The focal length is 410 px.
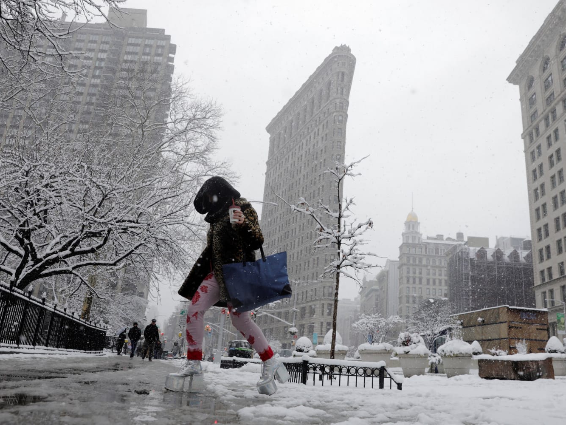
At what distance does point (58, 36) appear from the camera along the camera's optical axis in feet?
23.9

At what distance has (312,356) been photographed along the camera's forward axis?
16473 millimetres

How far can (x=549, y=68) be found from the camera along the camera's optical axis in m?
61.1

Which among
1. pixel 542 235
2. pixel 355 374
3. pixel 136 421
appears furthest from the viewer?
pixel 542 235

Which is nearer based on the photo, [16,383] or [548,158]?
[16,383]

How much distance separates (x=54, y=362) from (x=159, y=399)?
3.79 meters

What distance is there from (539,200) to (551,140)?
8.66 metres

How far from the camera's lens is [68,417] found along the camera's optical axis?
187cm

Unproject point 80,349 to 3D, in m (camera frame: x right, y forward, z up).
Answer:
(-7.08, 14.23, -4.76)

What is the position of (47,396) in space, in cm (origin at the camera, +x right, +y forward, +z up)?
(-136, 235, -106)

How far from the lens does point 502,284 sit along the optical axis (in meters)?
79.0

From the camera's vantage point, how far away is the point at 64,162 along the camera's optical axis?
12.3m

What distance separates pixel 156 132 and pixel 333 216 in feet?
47.7

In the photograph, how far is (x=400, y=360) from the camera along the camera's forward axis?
742 inches

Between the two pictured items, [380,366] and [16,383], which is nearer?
[16,383]

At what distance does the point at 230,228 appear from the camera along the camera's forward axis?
12.7ft

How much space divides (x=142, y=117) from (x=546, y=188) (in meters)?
57.6

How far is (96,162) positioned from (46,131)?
2053 millimetres

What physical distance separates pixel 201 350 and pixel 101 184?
9.10 meters

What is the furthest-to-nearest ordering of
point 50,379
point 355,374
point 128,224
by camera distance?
point 128,224, point 355,374, point 50,379

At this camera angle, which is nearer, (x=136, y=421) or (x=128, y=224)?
(x=136, y=421)

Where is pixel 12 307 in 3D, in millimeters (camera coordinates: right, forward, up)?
(-5231, 7870, -1842)

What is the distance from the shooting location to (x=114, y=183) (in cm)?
1211
